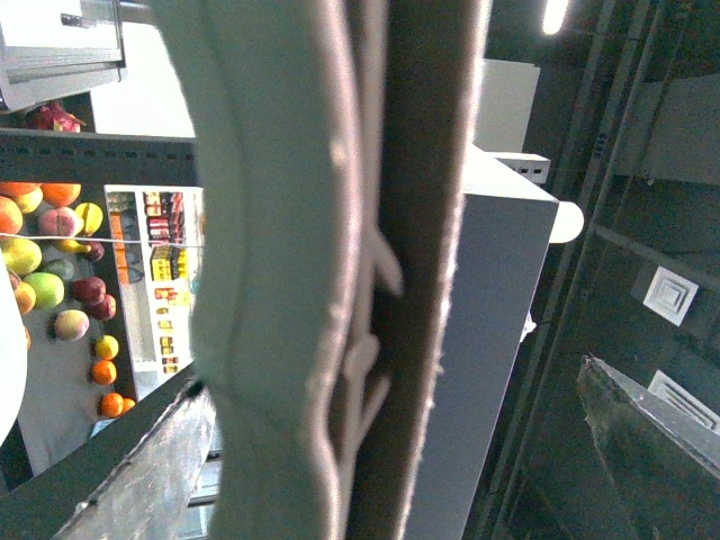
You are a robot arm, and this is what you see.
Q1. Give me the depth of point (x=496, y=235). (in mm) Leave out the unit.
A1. 287

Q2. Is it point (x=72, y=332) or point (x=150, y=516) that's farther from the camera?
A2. point (x=72, y=332)

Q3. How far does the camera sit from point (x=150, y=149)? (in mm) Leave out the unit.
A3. 594

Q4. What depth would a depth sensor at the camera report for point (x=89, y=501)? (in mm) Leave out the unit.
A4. 60

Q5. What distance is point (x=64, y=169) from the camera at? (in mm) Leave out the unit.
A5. 586

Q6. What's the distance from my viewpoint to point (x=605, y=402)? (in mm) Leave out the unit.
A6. 88

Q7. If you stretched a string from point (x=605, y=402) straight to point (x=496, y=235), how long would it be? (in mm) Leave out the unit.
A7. 210

